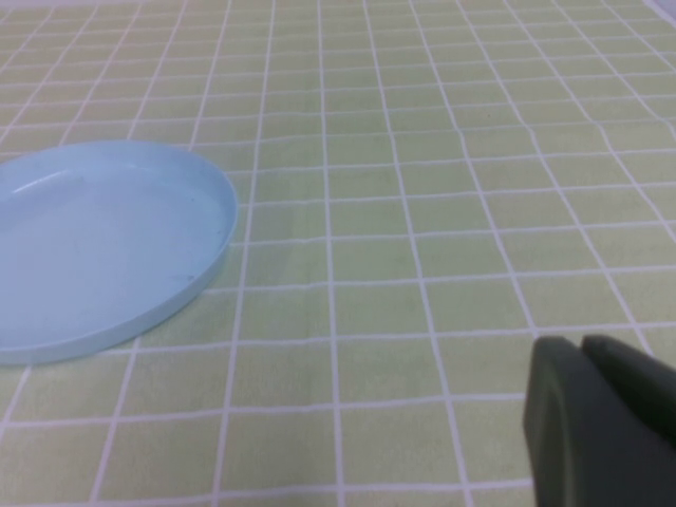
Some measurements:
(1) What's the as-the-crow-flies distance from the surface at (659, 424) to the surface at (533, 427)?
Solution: Around 3.2 cm
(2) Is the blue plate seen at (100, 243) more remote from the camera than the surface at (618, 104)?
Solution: Nope
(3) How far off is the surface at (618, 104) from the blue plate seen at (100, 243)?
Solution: Around 41.6 cm
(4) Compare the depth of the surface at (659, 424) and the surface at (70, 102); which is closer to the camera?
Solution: The surface at (659, 424)
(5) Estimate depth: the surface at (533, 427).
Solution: Around 11.8 cm
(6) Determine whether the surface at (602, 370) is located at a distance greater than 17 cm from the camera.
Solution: Nope
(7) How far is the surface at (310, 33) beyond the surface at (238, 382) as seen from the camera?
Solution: Around 34.8 cm
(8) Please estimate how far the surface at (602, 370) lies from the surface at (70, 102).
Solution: Around 55.7 cm
